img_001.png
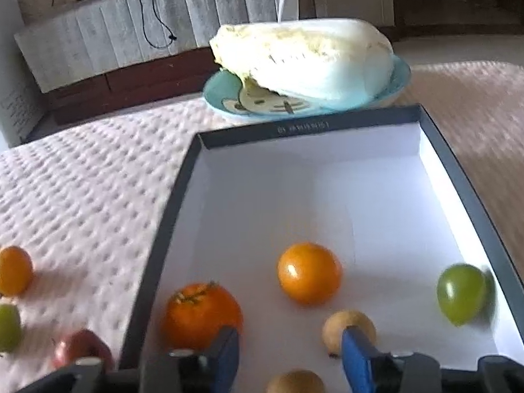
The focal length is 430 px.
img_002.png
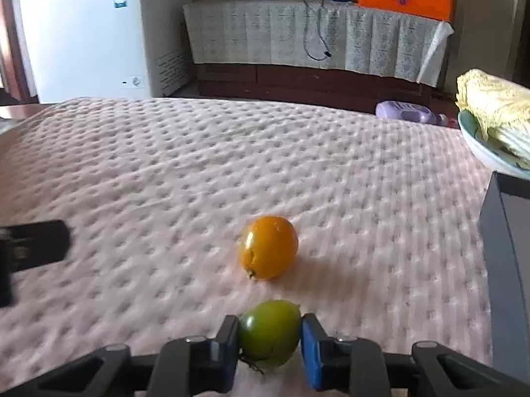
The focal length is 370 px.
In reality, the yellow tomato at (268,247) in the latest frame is 3.2 centimetres wide.
